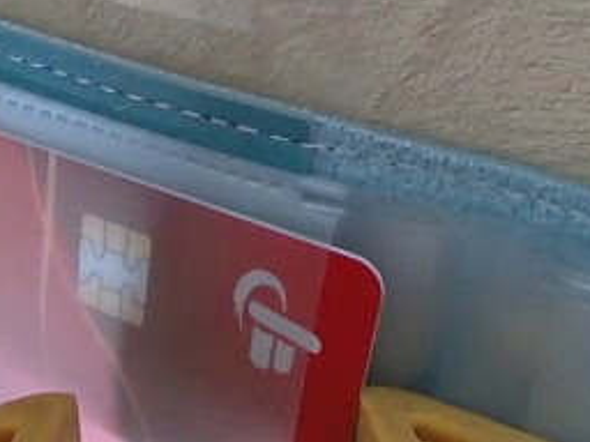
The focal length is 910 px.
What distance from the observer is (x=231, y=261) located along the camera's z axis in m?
0.089

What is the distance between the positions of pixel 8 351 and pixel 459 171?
0.057 metres

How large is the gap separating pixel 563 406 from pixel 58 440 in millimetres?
46

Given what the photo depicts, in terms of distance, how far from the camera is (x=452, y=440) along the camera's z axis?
8.5 cm

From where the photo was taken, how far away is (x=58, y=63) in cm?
9.1

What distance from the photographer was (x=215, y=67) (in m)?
0.090

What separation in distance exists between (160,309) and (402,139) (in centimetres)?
3.0

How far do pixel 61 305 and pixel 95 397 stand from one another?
0.011m

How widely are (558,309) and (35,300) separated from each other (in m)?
0.055

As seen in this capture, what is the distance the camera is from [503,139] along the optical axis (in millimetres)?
83

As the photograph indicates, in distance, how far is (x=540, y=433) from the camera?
0.091 meters

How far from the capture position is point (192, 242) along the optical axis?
0.090 meters

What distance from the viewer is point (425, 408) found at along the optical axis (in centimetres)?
8.9

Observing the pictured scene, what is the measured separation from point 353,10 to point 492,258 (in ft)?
0.085

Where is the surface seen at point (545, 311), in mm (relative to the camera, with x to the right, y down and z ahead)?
(22, 8, 85)

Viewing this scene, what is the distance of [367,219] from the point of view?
0.281 ft

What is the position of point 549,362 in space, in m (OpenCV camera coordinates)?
(0.023, 0.013, 0.088)

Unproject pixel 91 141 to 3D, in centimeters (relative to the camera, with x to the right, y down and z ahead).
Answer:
(-2.1, -0.8, 9.0)
